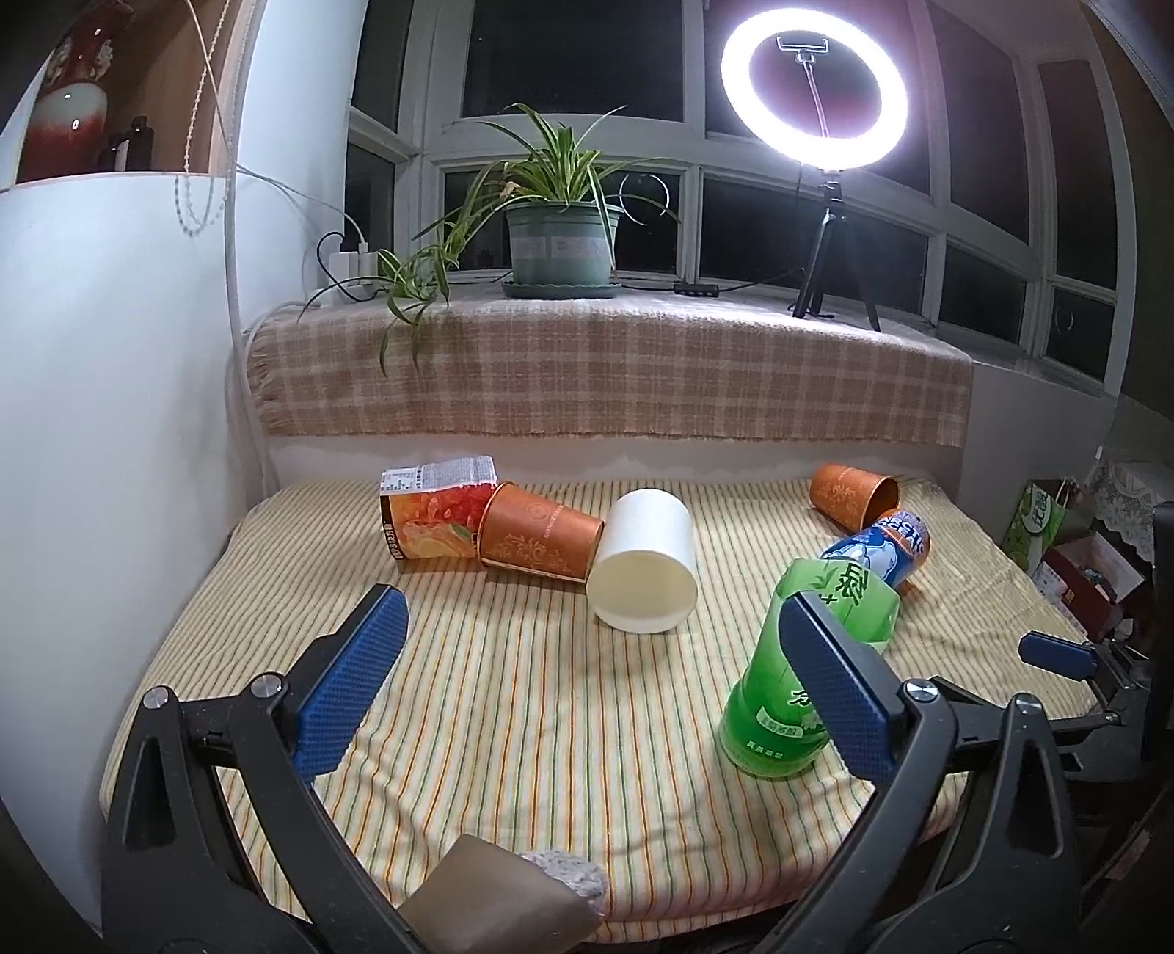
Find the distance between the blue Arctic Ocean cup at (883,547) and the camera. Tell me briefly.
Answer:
I'd say 0.289 m.
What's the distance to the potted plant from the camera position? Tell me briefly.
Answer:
Estimated at 0.476 m.
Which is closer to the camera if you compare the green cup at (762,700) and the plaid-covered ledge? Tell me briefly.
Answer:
It looks like the green cup is nearer.
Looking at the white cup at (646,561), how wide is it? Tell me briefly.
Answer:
I'd say 0.068 m.
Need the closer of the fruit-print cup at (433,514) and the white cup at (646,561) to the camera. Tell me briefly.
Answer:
Pretty sure it's the white cup.
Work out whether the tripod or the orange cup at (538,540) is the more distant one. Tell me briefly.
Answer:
The tripod is farther.
